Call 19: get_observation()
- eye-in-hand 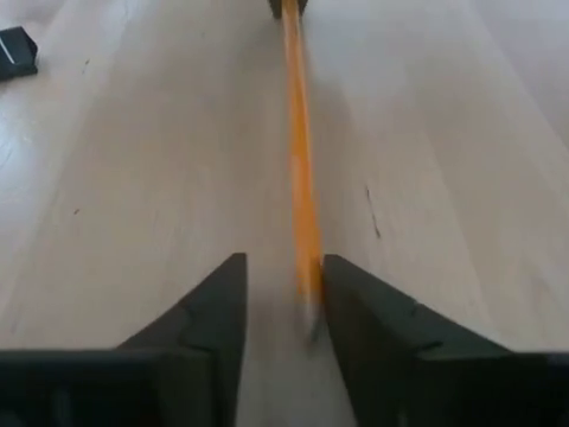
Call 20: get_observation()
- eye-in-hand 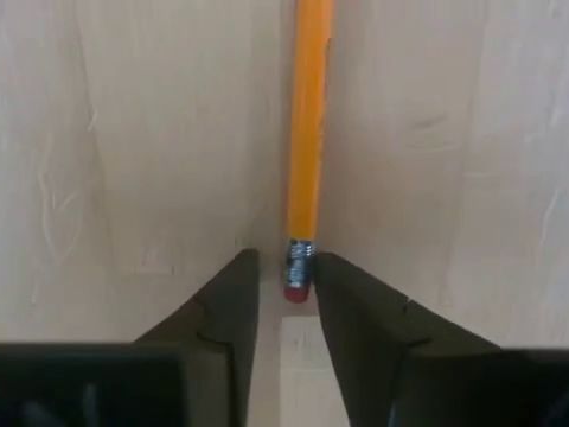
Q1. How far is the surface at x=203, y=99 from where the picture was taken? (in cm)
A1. 7.9

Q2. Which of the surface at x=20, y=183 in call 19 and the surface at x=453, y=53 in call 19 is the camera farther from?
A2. surface at x=453, y=53 in call 19

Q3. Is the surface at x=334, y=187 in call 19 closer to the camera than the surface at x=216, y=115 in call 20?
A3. No

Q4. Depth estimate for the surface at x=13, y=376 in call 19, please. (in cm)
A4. 3.2

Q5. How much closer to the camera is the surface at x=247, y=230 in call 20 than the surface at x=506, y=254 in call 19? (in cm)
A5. 3.0

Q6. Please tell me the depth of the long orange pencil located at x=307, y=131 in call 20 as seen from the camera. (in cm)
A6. 8.1

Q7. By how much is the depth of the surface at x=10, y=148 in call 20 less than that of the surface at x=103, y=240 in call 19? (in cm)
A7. 4.2

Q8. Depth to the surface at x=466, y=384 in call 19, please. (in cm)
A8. 4.9

